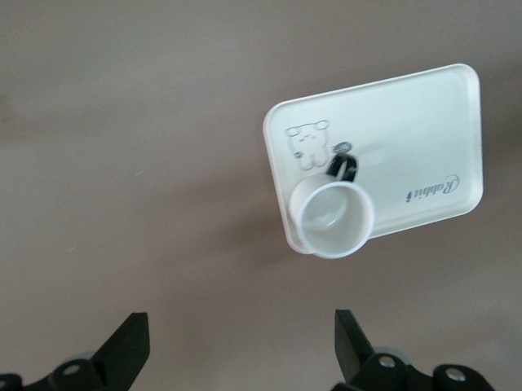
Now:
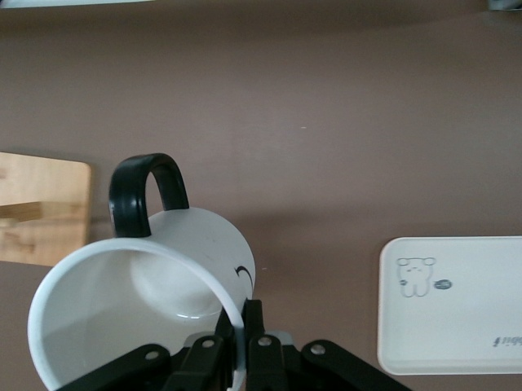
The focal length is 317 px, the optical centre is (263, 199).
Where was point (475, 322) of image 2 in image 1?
[383, 182]
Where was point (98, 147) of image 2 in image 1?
out of view
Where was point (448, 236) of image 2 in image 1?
[336, 91]
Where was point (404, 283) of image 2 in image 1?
[300, 155]
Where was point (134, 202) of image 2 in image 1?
moved
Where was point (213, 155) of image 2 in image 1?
[30, 49]
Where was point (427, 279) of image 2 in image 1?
[324, 146]
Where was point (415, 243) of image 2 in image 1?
[301, 106]
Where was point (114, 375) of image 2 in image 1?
on the gripper
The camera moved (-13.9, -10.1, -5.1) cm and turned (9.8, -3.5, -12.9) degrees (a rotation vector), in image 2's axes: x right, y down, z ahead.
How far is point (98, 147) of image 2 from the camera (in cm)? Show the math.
Match in image 1: out of view, so can't triangulate
Depth: about 46.2 cm
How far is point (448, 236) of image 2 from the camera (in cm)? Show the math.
Match in image 1: (336, 91)
Lens distortion: small
With the camera's turn undone = (336, 91) rotated by (-9.8, 3.5, 12.9) degrees = (369, 167)
Shift in x = 369 - 448 = -79 px
Pixels from centre = 369 - 263 = 106 px
Depth = (focal length * move right - pixels from centre * move ahead) / shift = (317 * (-13.9) - 106 * (-5.1)) / (-79) = (-4406.3 - (-540.6)) / (-79) = -3865.7 / (-79) = 48.9 cm
